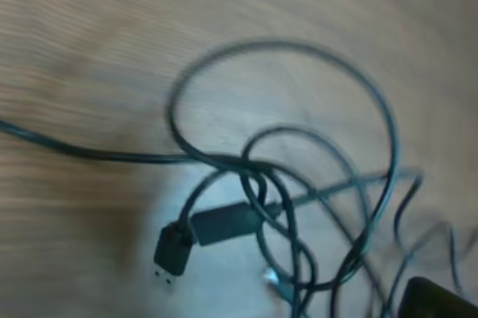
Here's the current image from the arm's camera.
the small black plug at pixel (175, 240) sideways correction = Left by 0.011 metres.
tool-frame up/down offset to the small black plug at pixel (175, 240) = Down by 0.067 metres.
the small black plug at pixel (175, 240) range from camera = 0.216 metres.
